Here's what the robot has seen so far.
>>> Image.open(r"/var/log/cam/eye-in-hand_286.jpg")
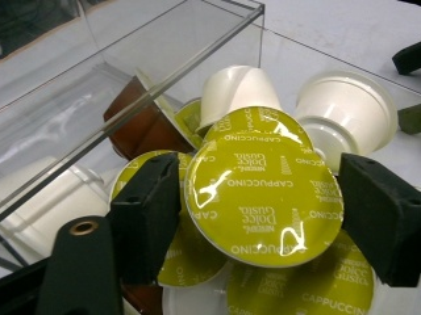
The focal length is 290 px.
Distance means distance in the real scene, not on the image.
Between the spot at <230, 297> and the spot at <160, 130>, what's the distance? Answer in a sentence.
The spot at <230, 297> and the spot at <160, 130> sit about 77 mm from each other.
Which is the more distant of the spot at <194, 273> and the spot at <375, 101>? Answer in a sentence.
Checking the spot at <194, 273> against the spot at <375, 101>, the farther from the camera turns out to be the spot at <375, 101>.
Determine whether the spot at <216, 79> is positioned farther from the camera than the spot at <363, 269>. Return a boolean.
true
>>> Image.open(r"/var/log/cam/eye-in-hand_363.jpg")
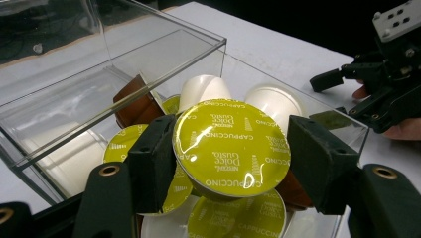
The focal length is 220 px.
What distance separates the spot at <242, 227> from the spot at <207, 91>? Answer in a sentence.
Between the spot at <242, 227> and the spot at <207, 91>, the distance is 98 mm.
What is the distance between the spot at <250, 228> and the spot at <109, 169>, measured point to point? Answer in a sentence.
As the crow flies, the spot at <250, 228> to the spot at <109, 169> is 73 mm.
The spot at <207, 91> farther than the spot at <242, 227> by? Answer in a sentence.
From the camera, the spot at <207, 91> is more distant than the spot at <242, 227> by 61 mm.
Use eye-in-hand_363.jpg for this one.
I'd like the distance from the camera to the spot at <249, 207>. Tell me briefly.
The camera depth at the spot at <249, 207> is 113 mm.
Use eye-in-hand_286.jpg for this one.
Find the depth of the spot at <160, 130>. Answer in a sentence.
The spot at <160, 130> appears at a camera distance of 134 mm.
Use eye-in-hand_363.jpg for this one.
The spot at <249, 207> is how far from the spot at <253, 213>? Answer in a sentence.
The straight-line distance between the spot at <253, 213> and the spot at <249, 207> is 5 mm.
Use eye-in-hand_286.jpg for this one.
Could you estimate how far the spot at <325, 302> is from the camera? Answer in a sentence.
Looking through the camera, the spot at <325, 302> is about 86 mm away.
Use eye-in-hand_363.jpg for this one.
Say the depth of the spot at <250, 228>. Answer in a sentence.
The range from the camera to the spot at <250, 228> is 104 mm.
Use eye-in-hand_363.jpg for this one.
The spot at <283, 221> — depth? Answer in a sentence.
The spot at <283, 221> has a depth from the camera of 102 mm.
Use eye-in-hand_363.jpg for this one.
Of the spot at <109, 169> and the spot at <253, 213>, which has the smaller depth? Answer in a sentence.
Checking the spot at <109, 169> against the spot at <253, 213>, the one with less depth is the spot at <109, 169>.
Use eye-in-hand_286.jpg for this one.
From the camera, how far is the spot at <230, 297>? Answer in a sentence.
The camera is separated from the spot at <230, 297> by 104 mm.
